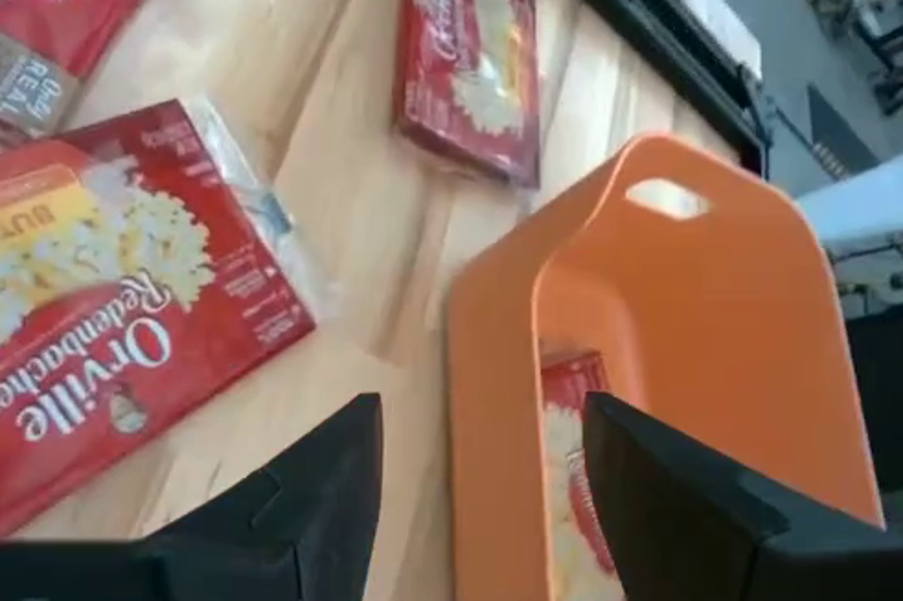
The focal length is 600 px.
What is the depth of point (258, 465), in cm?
23.1
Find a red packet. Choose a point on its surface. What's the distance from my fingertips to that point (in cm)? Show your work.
Where the fingertips would meet: pixel (494, 413), depth: about 10.9 cm
Red packet: pixel (72, 291), depth: about 20.2 cm
Ahead = object depth - fingertip depth = 20.2 - 10.9 = 9.3 cm
Right of the fingertips: about -13.5 cm
Down from the fingertips: about -2.6 cm
Total distance = sqrt(ahead^2 + right^2 + down^2) = sqrt(9.3^2 + (-13.5)^2 + (-2.6)^2) = 16.6 cm
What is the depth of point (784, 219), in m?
0.294
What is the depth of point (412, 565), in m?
0.260
